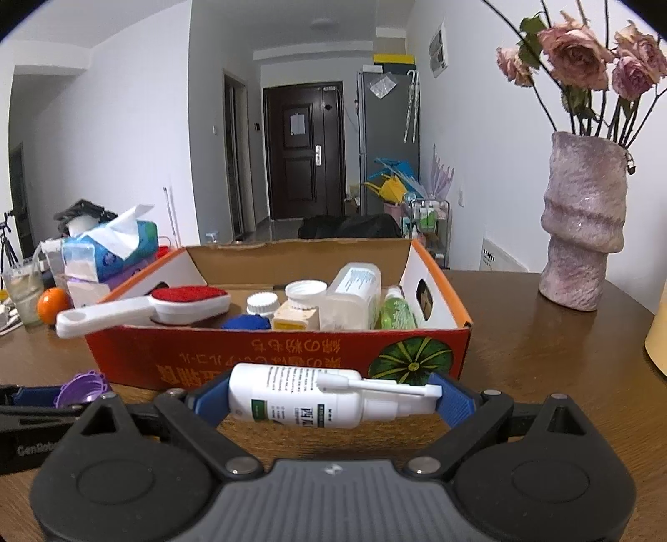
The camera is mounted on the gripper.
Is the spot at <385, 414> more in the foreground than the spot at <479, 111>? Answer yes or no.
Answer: yes
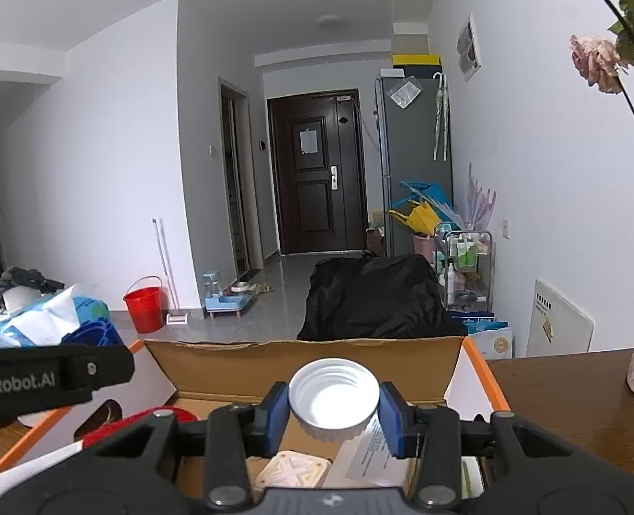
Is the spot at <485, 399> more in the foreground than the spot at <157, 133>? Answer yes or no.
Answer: yes
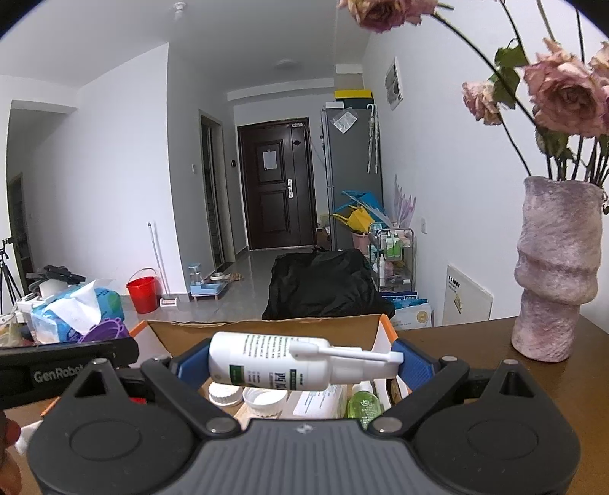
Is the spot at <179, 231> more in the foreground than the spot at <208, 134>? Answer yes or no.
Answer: yes
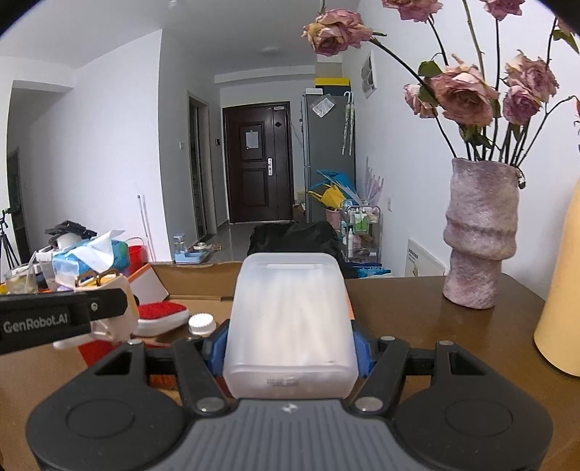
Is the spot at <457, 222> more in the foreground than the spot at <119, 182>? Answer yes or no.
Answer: yes
